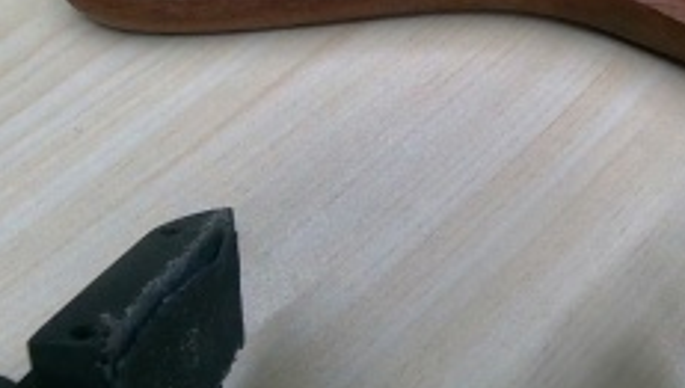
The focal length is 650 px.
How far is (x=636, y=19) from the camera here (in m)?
0.13

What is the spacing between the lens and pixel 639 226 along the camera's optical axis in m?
0.12

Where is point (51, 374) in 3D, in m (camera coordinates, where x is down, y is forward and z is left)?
(0.017, 0.065, 0.027)

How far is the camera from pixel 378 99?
137mm

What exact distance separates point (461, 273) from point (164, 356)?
0.06 m

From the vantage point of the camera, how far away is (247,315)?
0.394 feet

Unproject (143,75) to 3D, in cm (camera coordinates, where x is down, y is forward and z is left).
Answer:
(-2.5, 14.4, 4.1)

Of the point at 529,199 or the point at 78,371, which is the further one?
the point at 529,199

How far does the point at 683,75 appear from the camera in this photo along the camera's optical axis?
0.13m

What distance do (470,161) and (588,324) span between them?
1.56 inches

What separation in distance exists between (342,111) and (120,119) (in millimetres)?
46

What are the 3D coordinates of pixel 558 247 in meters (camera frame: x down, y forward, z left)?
(0.010, 0.120, -0.042)

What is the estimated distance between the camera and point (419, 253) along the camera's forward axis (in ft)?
0.40

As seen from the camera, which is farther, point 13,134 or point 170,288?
point 13,134

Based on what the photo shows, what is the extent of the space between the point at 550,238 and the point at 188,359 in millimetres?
73

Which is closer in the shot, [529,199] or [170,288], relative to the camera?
[170,288]

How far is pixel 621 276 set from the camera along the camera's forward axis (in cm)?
11.6

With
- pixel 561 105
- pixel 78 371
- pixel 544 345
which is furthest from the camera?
pixel 561 105

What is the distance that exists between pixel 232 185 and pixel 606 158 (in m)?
0.08

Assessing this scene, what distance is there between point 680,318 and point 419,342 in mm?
49

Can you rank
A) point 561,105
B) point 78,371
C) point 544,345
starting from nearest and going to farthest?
point 78,371
point 544,345
point 561,105

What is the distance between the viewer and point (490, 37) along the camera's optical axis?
142 mm

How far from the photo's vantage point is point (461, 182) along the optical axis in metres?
0.13
